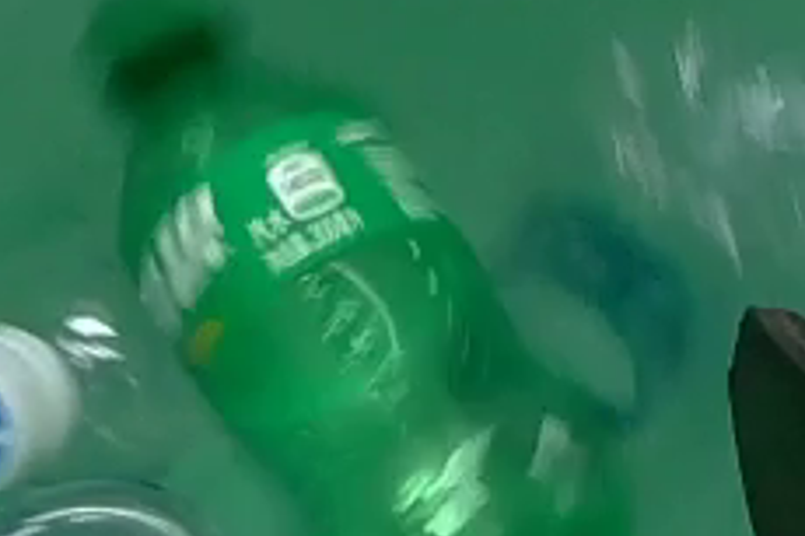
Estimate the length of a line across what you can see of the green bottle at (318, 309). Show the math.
Actual size ≈ 5.6 cm
Edge pixels: (207, 394), (442, 216)
Apparent size = √((442 - 207)² + (394 - 216)²) = 295 px
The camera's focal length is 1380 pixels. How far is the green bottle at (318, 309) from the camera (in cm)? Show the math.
Depth = focal length × actual size / apparent size = 1380 × 5.6 / 295 = 26.2 cm
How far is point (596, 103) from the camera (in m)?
0.348
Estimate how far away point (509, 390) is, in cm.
26.9
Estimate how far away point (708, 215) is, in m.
0.351
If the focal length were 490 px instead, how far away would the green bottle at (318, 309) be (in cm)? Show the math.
Depth = focal length × actual size / apparent size = 490 × 5.6 / 295 = 9.3 cm
